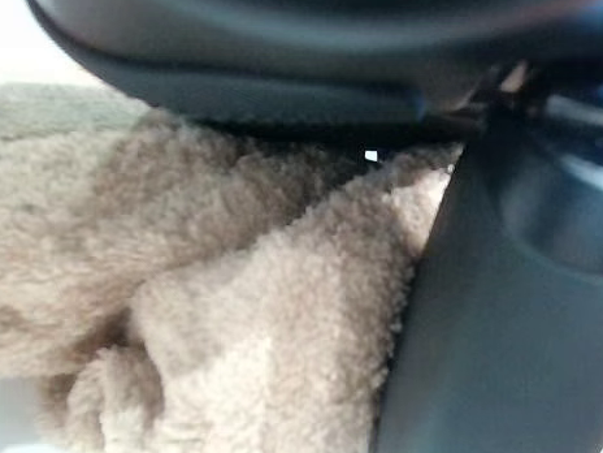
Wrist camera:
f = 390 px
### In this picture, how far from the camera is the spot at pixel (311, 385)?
73 millimeters.

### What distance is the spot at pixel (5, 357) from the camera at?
85 millimeters.

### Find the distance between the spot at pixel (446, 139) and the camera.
74 millimeters.

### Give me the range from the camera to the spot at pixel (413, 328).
66 millimeters.

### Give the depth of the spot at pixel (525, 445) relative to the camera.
55 millimeters.

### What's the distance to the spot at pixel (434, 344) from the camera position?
61 millimeters.

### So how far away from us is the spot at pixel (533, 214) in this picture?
48 millimeters.

